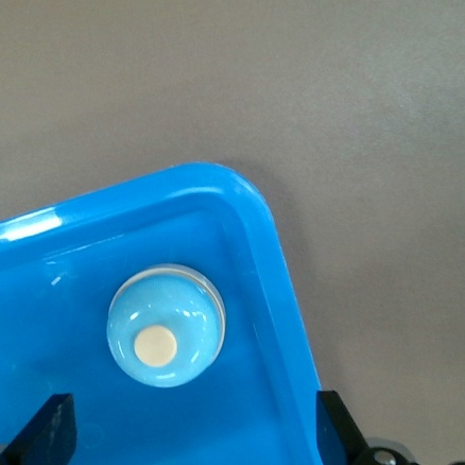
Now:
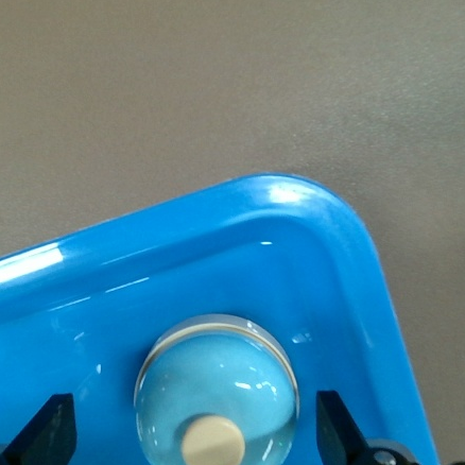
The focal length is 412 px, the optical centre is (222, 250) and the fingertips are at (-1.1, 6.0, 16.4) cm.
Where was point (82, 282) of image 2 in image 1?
[71, 237]
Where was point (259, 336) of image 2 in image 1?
[198, 279]
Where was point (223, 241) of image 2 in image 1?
[171, 210]
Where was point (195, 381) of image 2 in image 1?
[147, 305]
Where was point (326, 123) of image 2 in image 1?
[251, 126]
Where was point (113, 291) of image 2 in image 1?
[94, 245]
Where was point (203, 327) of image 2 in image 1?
[157, 271]
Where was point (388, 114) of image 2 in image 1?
[297, 119]
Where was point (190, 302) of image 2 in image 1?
[151, 254]
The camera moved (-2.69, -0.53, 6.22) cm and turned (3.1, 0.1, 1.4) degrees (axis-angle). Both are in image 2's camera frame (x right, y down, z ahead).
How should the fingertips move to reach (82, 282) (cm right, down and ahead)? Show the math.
Same point in image 1: (71, 237)
Lens distortion: small
Without the rotation = (71, 237) rotated by (-3.1, -0.1, -1.4) degrees = (70, 263)
Disparity in y = 263 - 282 = -19 px
Pixels from centre = 263 - 250 = 13 px
Depth = (focal length * move down - pixels from centre * move ahead) / disparity = (412 * (-0.53) - 13 * 6.22) / (-19) = (-218.36 - 80.86) / (-19) = -299.22 / (-19) = 15.7 cm
Right of the camera = (x - centre x) * depth / focal length = (82 - 222) * 15.7 / 412 = -5.3 cm
Down from the camera = (y - centre y) * depth / focal length = (282 - 250) * 15.7 / 412 = 1.2 cm
Offset = (right, down, depth) - fingertips = (-5.3, 1.2, 15.7) - (-1.1, 6.0, 16.4) = (-4.2, -4.8, -0.7) cm
Would the fingertips close on that exact spot? no
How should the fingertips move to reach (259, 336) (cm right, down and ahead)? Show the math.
Same point in image 1: (198, 279)
Lens distortion: small
Without the rotation = (198, 279) rotated by (-3.1, -0.1, -1.4) degrees = (198, 302)
Disparity in x = 198 - 259 = -61 px
Pixels from centre = 198 - 222 = -24 px
Depth = (focal length * move right - pixels from centre * move ahead) / disparity = (412 * (-2.69) - (-24) * 6.22) / (-61) = (-1108.28 - (-149.28)) / (-61) = -959 / (-61) = 15.7 cm
Right of the camera = (x - centre x) * depth / focal length = (259 - 222) * 15.7 / 412 = 1.4 cm
Down from the camera = (y - centre y) * depth / focal length = (336 - 250) * 15.7 / 412 = 3.3 cm
Offset = (right, down, depth) - fingertips = (1.4, 3.3, 15.7) - (-1.1, 6.0, 16.4) = (2.5, -2.7, -0.7) cm
Would the fingertips close on that exact spot? no
